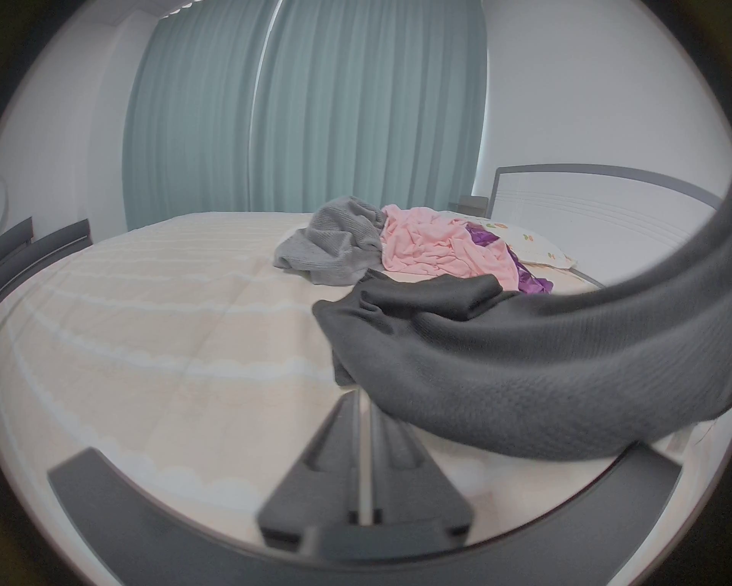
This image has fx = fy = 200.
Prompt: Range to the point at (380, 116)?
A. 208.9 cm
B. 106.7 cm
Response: B

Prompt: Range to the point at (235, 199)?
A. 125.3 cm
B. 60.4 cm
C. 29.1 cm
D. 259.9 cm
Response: A

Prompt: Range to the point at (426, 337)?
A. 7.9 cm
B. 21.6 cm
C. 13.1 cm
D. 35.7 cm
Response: C

